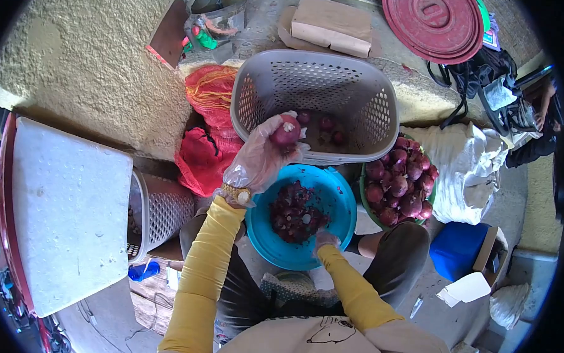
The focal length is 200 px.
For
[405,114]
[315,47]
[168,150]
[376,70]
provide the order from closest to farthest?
1. [376,70]
2. [315,47]
3. [168,150]
4. [405,114]

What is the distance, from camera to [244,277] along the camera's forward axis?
362 millimetres

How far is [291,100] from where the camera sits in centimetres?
77.2

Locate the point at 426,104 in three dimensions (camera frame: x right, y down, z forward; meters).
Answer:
(0.608, -0.294, 0.604)

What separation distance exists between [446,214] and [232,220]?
0.867 metres

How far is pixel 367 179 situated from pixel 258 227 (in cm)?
42.0

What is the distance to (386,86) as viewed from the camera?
46.9 cm

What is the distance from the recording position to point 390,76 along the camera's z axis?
528mm

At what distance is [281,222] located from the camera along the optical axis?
786mm

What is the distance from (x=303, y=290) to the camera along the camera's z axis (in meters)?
0.451

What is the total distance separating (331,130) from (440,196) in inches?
22.61

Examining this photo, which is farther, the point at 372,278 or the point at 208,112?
the point at 208,112

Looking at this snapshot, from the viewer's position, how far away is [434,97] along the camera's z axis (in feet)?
1.777

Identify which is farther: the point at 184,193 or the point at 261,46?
the point at 184,193

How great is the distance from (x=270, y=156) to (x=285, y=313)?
1.123 feet

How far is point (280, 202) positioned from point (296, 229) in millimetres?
137

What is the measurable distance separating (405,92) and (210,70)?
0.701 m

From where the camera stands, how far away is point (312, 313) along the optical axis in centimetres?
33.8

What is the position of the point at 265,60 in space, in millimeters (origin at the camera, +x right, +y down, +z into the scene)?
(-45, -351, 514)

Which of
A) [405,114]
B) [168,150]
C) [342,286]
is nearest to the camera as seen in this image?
[342,286]

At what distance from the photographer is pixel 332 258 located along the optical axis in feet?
1.568

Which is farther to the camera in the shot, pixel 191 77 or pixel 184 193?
pixel 184 193

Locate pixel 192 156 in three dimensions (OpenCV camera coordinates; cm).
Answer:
(-36.7, -8.2, 74.3)
